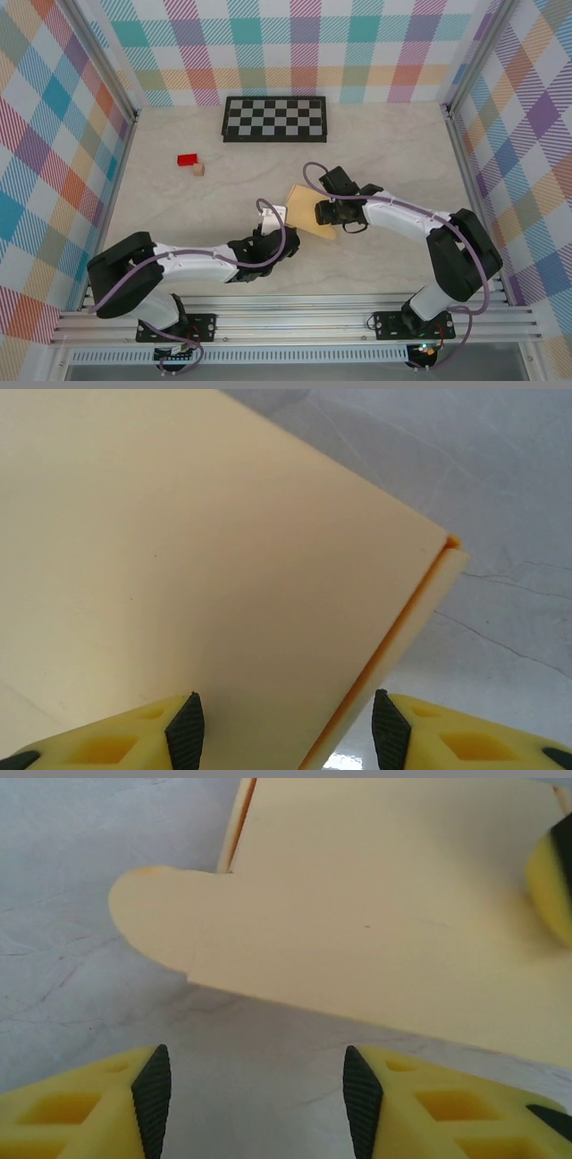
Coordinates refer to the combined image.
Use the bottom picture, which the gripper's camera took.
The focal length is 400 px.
To aim at the paper box @ [380, 896], where should the TCP go, across and up or down? In mm, please.
The move is 45 mm to the right and 17 mm up.
Tool tip moves 80 mm along its heading. Still short of the paper box @ [380, 896] afterwards?
No.
